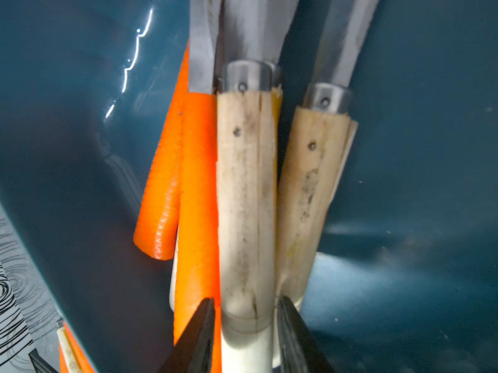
[request] If a torch held at the camera lights two identical objects, which ends up lit more strongly, the orange handle near (160,205) or the wooden handle near (246,121)? Return JSON.
[reply] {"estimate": "the wooden handle"}
[request] Pulling a blind down over this picture from the top, which disappears first: the wooden handle near (246,121) or the orange handle near (160,205)? Return JSON.
[reply] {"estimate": "the wooden handle"}
[request] If the camera were pointing due north, would the wooden handle near (246,121) be east or west of the orange handle near (160,205)? Return JSON.
[reply] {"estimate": "east"}
[request] If the items were numbered upward starting from the bottom of the picture, which of the wooden handle near (246,121) or the orange handle near (160,205) gets the larger number? Return JSON.
[reply] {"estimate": "the wooden handle"}
[request] If the orange handle near (160,205) were shoved to the left across the picture, would it head toward the middle or the edge? Return JSON.
[reply] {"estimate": "the edge"}
